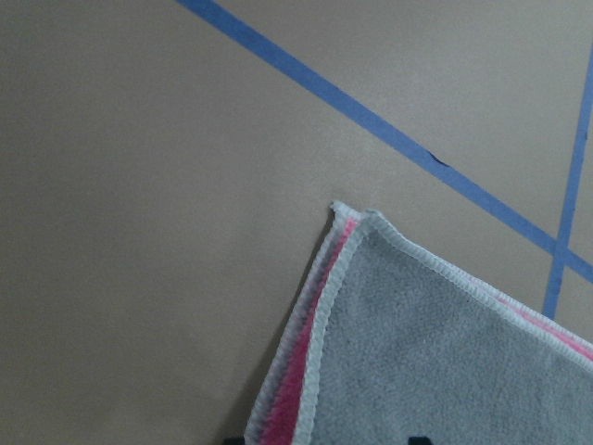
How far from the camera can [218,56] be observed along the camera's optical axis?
0.585 feet

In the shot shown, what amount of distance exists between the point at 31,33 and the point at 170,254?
0.302 ft

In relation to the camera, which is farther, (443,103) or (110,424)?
(443,103)

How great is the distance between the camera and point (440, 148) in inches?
8.66

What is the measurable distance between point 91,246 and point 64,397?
50mm

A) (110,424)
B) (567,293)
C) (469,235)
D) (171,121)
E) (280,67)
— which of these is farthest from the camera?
(567,293)

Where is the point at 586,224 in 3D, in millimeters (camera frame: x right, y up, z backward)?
(174, 0, -258)

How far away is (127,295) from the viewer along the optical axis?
15.3 cm

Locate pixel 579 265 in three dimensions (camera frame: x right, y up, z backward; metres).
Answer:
(0.165, -0.024, -0.250)

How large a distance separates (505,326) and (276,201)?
0.13m

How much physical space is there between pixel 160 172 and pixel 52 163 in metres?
0.04

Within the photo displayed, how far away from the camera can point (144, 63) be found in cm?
16.6

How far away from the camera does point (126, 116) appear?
16.0 centimetres

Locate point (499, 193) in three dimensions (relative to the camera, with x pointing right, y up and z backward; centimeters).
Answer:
(11.0, 1.7, -23.3)

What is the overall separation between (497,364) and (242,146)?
16.0cm

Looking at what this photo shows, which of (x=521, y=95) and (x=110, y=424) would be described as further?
(x=521, y=95)

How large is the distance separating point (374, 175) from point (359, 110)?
0.03 metres

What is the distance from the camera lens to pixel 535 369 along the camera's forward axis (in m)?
0.22

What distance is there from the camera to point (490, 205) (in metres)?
0.23

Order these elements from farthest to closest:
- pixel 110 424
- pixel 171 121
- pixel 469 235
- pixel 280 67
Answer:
pixel 469 235 > pixel 280 67 > pixel 171 121 > pixel 110 424

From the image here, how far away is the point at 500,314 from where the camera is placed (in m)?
0.21

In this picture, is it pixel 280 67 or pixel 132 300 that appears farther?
pixel 280 67

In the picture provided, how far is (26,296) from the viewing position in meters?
0.14
